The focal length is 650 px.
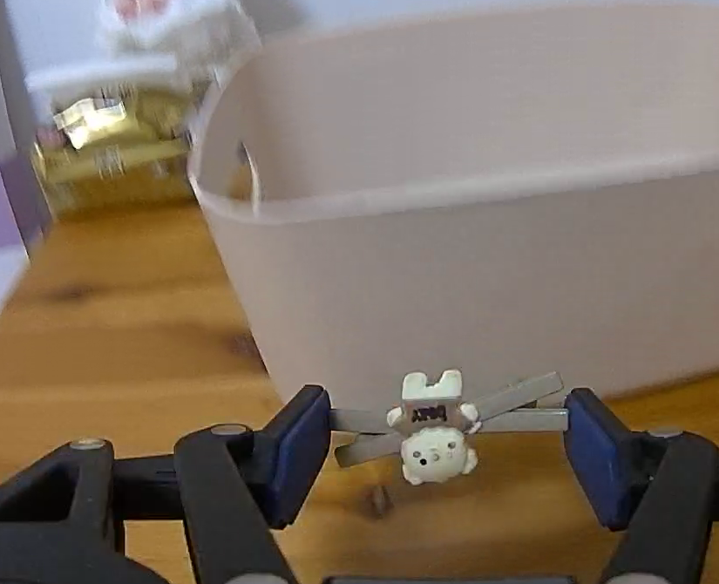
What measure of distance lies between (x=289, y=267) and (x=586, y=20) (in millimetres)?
257

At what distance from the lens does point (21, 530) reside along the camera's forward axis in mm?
70

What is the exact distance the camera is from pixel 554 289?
0.664 ft

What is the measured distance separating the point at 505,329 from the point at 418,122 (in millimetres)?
193

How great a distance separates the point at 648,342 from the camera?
0.22 m

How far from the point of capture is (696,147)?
1.220 feet

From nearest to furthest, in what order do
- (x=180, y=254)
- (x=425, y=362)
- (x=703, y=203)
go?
(x=703, y=203)
(x=425, y=362)
(x=180, y=254)

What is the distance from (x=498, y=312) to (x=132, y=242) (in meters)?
0.30

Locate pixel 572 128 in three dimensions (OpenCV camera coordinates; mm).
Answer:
(130, -100, 377)

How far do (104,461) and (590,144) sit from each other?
0.36m

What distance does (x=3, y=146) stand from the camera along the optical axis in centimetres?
59.0

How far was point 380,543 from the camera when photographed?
0.23 m

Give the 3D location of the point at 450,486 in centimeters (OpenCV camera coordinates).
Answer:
(3.3, 7.5, 24.2)

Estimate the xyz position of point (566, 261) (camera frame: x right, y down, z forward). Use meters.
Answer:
(0.064, -0.009, 0.194)

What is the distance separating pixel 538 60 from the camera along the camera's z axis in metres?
0.35

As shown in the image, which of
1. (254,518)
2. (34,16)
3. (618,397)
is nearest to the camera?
(254,518)

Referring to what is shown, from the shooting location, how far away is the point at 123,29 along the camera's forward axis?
487 millimetres

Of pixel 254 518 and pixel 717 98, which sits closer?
pixel 254 518

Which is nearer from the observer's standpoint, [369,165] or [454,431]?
[454,431]

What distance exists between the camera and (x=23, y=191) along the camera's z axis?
626 mm

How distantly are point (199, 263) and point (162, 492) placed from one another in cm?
30.4

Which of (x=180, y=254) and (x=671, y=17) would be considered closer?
(x=671, y=17)

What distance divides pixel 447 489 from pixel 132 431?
0.15 metres
